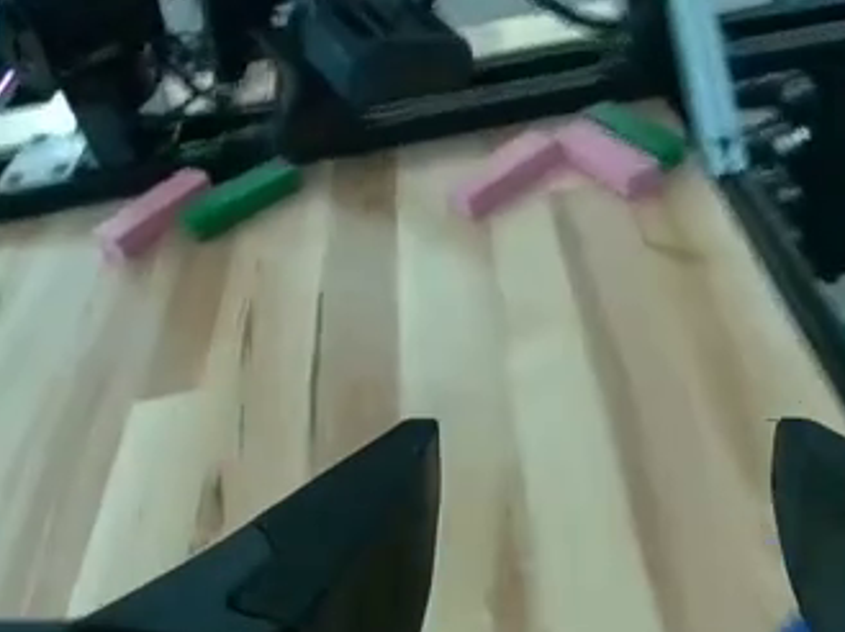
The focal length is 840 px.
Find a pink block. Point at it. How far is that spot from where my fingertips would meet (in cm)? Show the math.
Where the fingertips would meet: at (616, 461), depth ≈ 11.0 cm
Pink block: at (142, 219), depth ≈ 50.1 cm
Ahead = object depth - fingertip depth = 50.1 - 11.0 = 39.1 cm
Right of the fingertips ≈ -25.0 cm
Down from the fingertips ≈ -7.7 cm
Distance = √(ahead² + right² + down²) = √(39.1² + (-25.0)² + (-7.7)²) = 47.0 cm
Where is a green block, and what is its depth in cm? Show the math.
Pixel: (268, 183)
Opposite edges: (185, 229), (292, 168)
Size in pixels = √((292 - 185)² + (229 - 168)²) = 123 px
True size ≈ 7.4 cm
Depth = focal length × true size / size in pixels = 840 × 7.4 / 123 = 50.5 cm
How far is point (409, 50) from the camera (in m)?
0.286
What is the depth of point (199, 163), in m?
0.551
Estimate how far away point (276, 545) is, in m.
0.069
